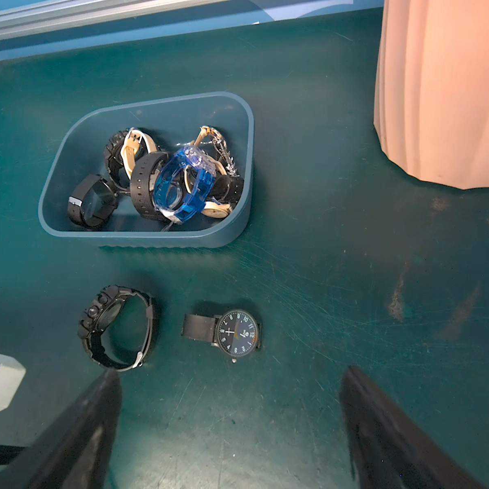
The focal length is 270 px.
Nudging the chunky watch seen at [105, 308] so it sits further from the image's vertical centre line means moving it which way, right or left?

left

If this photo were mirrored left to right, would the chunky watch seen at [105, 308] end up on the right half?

yes

